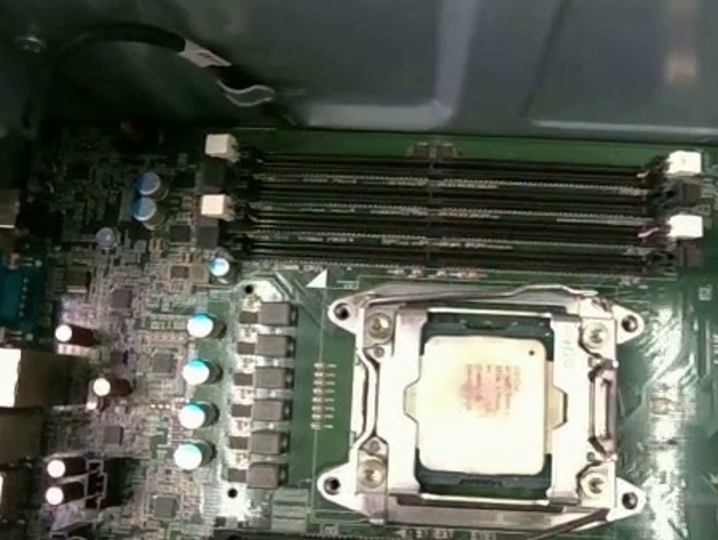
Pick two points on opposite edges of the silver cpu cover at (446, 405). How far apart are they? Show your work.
Actual span ≈ 8.3 cm
Endpoints: (352, 404), (614, 407)
Span in the image = √((614 − 352)² + (407 − 404)²) = 262 px
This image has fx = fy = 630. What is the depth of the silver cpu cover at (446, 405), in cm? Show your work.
Distance from the camera = focal length × actual span / span in the image = 630 × 8.3 / 262 = 20.0 cm
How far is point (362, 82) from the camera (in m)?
0.196
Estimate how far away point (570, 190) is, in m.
0.212
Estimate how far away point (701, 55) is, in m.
0.165
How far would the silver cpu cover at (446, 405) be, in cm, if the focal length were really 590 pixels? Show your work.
Distance from the camera = focal length × actual span / span in the image = 590 × 8.3 / 262 = 18.7 cm
